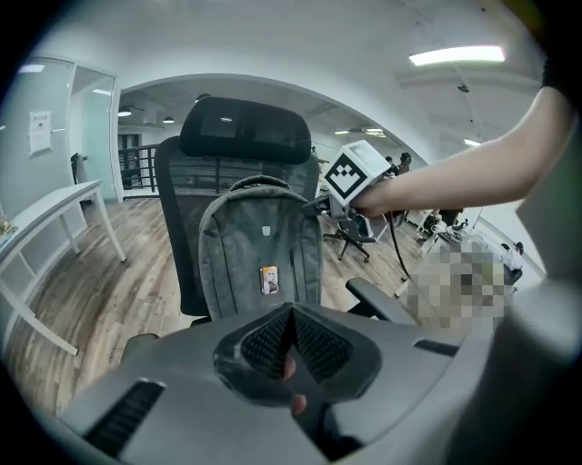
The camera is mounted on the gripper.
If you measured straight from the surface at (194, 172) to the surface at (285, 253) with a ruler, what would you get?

0.329 m.

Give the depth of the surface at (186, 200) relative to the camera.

0.313 m.

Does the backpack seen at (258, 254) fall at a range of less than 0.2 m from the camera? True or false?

False.

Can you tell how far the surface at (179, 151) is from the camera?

0.270 m.

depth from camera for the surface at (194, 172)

0.302 m.

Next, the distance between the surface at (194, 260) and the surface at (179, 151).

0.308 m.

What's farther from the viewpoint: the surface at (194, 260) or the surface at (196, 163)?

The surface at (194, 260).

